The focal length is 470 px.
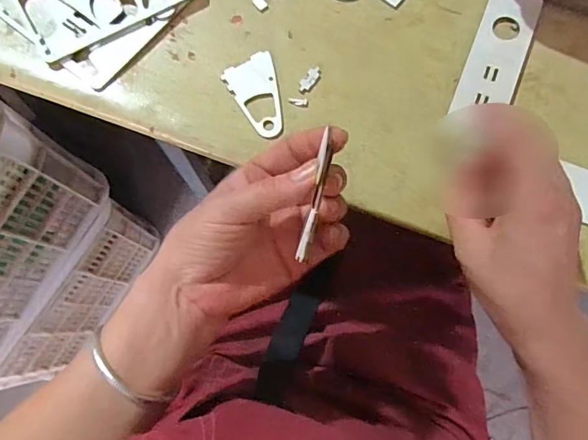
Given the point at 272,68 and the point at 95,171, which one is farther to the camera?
the point at 95,171

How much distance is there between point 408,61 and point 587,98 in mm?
154

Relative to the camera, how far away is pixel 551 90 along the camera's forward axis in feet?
1.306

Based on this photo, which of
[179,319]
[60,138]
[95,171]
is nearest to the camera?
[179,319]

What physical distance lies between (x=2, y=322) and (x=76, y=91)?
521 mm

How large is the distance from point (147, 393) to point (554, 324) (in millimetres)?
251

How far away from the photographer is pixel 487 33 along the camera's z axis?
1.348 ft

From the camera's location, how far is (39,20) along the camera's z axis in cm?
40.7

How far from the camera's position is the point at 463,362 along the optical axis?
0.509 metres

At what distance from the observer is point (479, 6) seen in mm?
418

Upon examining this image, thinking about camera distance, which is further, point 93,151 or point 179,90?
point 93,151

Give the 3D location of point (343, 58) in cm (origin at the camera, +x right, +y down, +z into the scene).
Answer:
(4.3, -13.8, 40.4)

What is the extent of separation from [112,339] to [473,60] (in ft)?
1.185

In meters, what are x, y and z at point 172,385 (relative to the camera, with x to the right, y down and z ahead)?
(-0.079, 0.107, 0.299)

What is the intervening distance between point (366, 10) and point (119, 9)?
0.214m

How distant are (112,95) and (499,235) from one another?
1.034 ft

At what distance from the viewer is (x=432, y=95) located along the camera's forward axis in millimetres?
398

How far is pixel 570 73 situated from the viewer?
40.1cm

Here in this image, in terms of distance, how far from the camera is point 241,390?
1.370 ft

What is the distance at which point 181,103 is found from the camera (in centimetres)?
39.0

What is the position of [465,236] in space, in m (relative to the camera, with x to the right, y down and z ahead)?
(0.113, 0.011, 0.303)

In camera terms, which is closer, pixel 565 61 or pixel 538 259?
pixel 538 259

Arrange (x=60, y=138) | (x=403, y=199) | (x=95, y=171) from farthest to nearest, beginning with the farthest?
1. (x=60, y=138)
2. (x=95, y=171)
3. (x=403, y=199)
